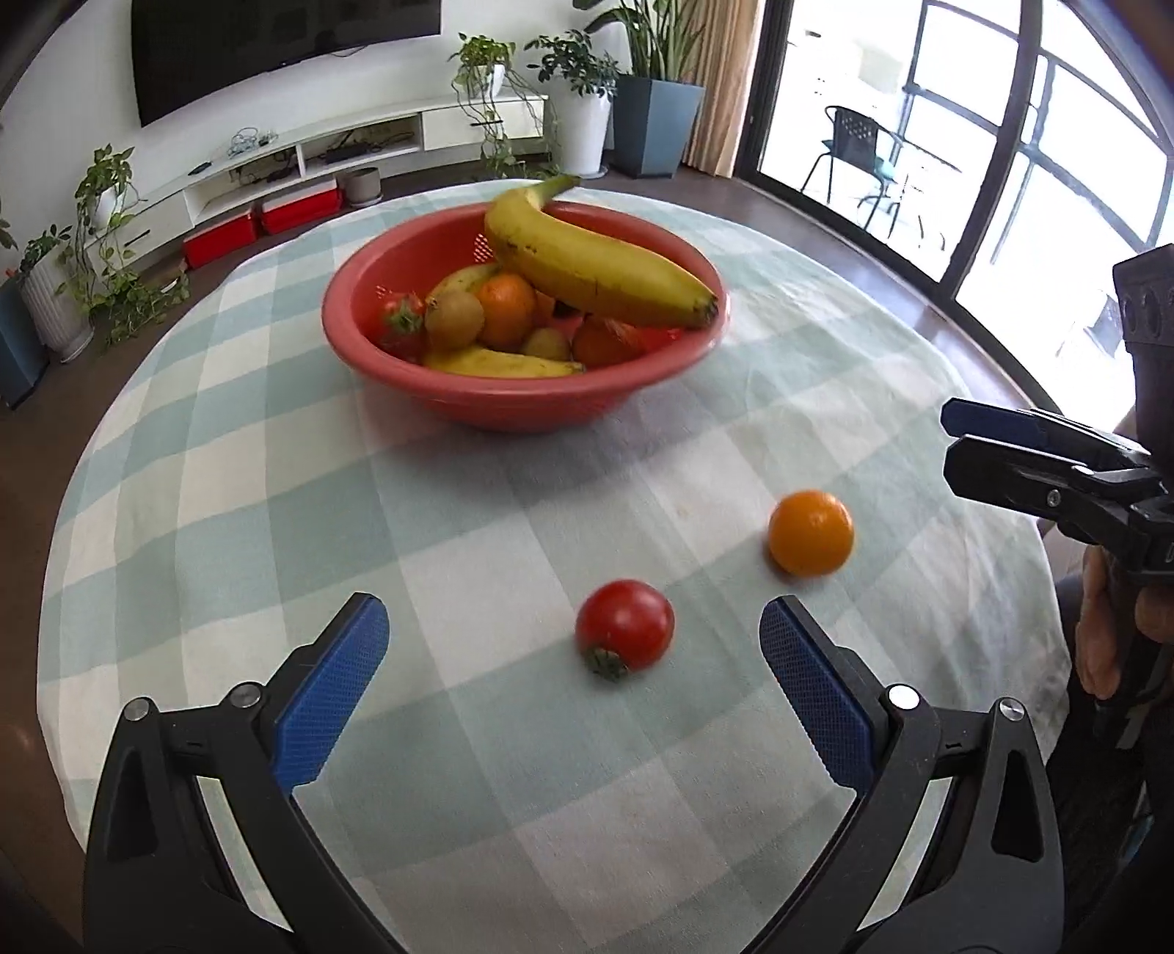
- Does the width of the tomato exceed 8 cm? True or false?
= False
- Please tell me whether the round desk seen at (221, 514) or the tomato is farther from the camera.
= round desk
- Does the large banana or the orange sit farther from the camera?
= large banana
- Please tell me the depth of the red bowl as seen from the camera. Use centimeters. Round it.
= 14
